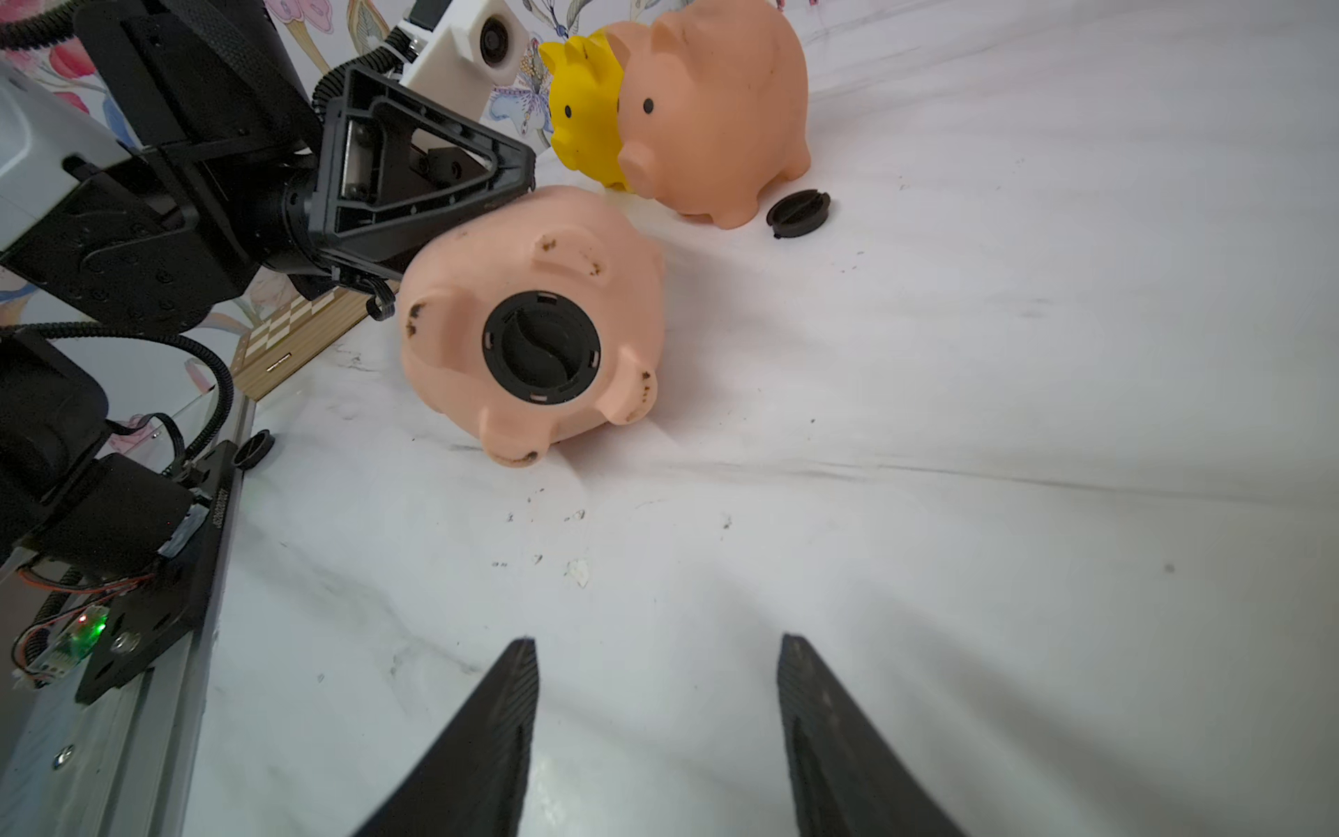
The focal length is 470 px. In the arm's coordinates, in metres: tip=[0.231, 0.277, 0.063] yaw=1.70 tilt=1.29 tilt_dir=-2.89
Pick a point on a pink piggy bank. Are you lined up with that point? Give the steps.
Pink piggy bank: pixel (532, 306)
Spot straight below the gripper: (730, 736)
Error right in the image: about -0.037 m
Error up in the image: about 0.109 m
Image right, in the arm's axes = (cos(yaw), sin(yaw)) = (cos(1.70), sin(1.70)) = (-0.129, 0.992)
Image up, in the arm's axes = (-sin(yaw), cos(yaw)) = (-0.992, -0.129)
Move = error right * image right + error up * image up = -0.037 * (-0.129, 0.992) + 0.109 * (-0.992, -0.129) = (-0.103, -0.051) m
Target = tip + move = (0.231, 0.277) + (-0.103, -0.051) = (0.128, 0.226) m
Distance to move = sqrt((-0.103)^2 + (-0.051)^2) = 0.115 m
Lined up (within 0.02 m)? 0.115 >= 0.02, so no
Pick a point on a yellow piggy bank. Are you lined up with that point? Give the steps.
Yellow piggy bank: pixel (583, 65)
Spot straight below the gripper: (730, 736)
Error right in the image: about -0.035 m
Error up in the image: about 0.358 m
Image right, in the arm's axes = (cos(yaw), sin(yaw)) = (cos(1.70), sin(1.70)) = (-0.129, 0.992)
Image up, in the arm's axes = (-sin(yaw), cos(yaw)) = (-0.992, -0.129)
Move = error right * image right + error up * image up = -0.035 * (-0.129, 0.992) + 0.358 * (-0.992, -0.129) = (-0.351, -0.081) m
Target = tip + move = (0.231, 0.277) + (-0.351, -0.081) = (-0.120, 0.196) m
Distance to move = sqrt((-0.351)^2 + (-0.081)^2) = 0.360 m
Lined up (within 0.02 m)? 0.360 >= 0.02, so no
